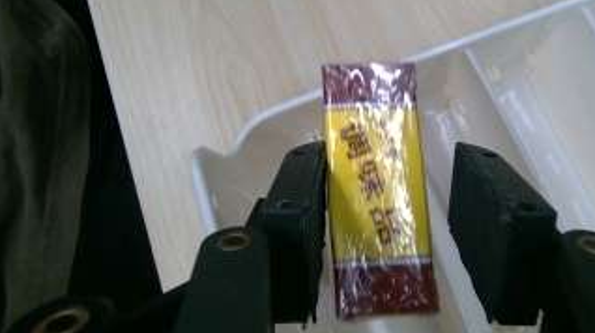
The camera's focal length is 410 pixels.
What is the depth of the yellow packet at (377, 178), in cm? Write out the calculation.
Actual size ≈ 6.1 cm
Opposite edges: (369, 65), (387, 315)
Apparent size = sqrt((387 - 369)^2 + (315 - 65)^2) = 251 px
Distance = focal length * actual size / apparent size = 410 * 6.1 / 251 = 10.0 cm
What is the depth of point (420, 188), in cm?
9.7
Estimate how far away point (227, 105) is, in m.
0.23
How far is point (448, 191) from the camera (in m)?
0.22
